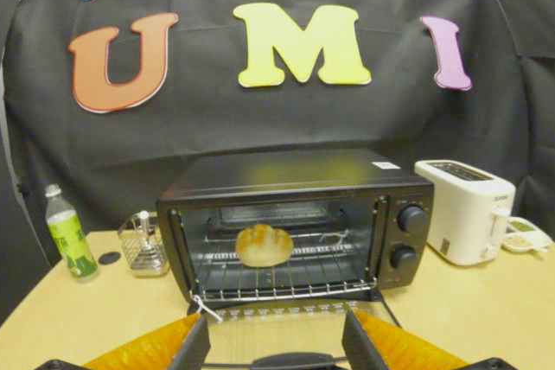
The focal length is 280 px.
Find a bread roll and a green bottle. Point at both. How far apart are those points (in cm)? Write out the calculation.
Bread roll: at (264, 246), depth: about 34.0 cm
Green bottle: at (70, 234), depth: about 36.3 cm
Gap across the image: about 32.8 cm
Depth gap = 36.3 - 34.0 = 2.3 cm
Distance = sqrt(gap across the image^2 + depth gap^2) = sqrt(32.8^2 + 2.3^2) = 32.9 cm
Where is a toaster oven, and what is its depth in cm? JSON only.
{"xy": [296, 226], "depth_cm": 49.5}
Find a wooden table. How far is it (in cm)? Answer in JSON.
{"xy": [495, 316], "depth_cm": 26.9}
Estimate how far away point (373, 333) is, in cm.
11.4
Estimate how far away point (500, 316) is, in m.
0.266
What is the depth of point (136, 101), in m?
0.544
